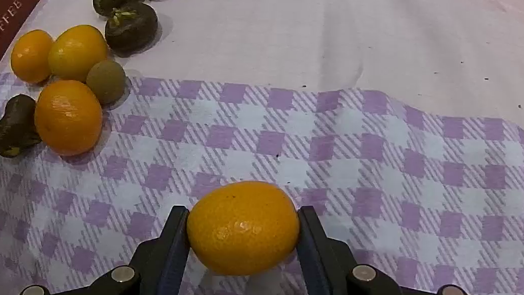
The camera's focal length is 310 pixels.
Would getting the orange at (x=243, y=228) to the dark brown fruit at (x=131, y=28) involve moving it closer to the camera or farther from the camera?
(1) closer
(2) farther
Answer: 2
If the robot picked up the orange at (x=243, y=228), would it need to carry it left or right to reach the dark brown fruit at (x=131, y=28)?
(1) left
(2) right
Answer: 1
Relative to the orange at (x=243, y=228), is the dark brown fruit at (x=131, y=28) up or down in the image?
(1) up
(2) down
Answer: 1
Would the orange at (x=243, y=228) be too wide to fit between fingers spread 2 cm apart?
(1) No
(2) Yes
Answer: 2
